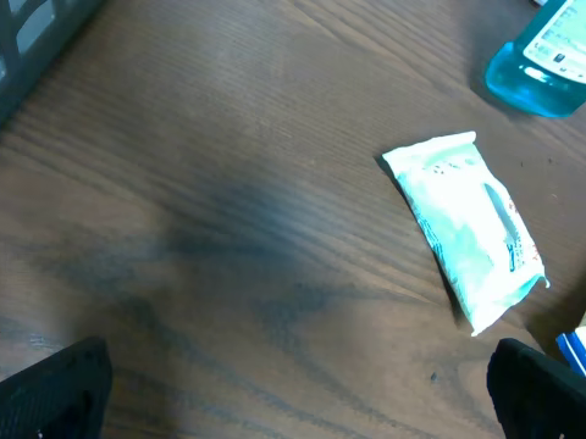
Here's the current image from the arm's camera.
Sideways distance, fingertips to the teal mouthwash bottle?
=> Right 0.187 m
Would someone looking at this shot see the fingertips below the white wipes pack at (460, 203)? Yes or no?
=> Yes
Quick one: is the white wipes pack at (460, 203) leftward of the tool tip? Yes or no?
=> No
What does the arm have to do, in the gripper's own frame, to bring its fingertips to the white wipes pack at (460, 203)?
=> Right 0.101 m, down 0.024 m and forward 0.151 m
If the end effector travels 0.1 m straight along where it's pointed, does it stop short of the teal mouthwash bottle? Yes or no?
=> Yes
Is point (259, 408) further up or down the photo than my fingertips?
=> Down
